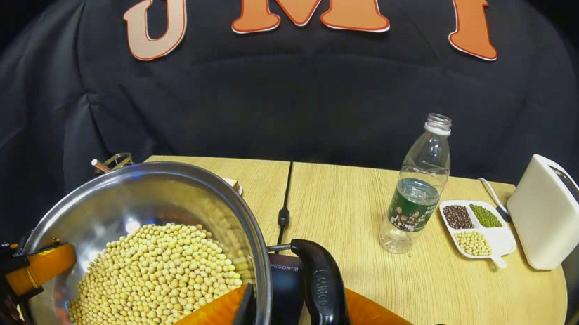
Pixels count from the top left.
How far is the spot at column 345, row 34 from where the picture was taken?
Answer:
Approx. 42.1 cm
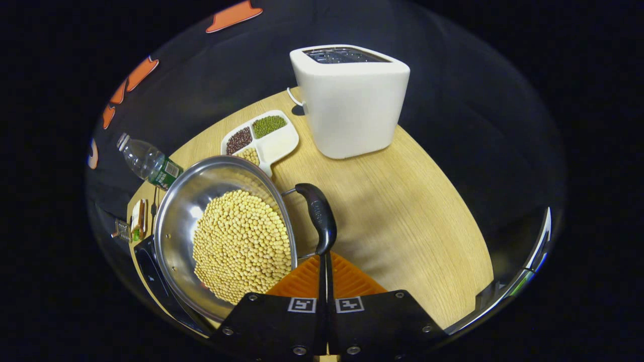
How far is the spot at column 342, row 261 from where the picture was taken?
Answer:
Approx. 11.7 cm
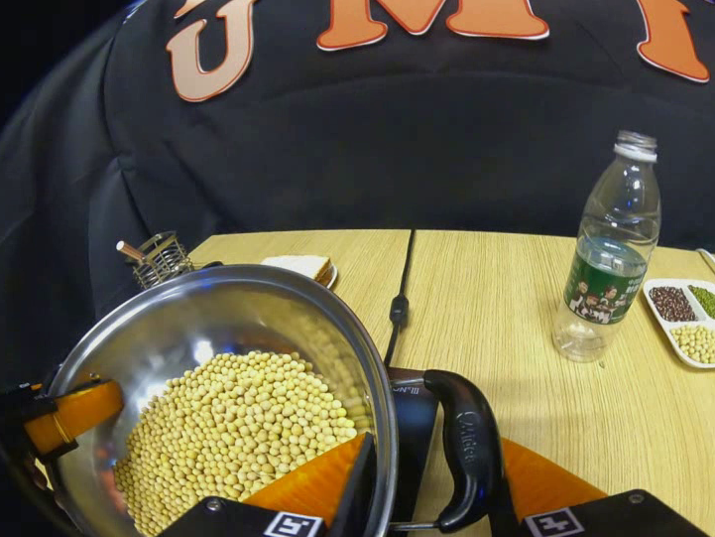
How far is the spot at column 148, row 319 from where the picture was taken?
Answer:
Approx. 21.8 cm
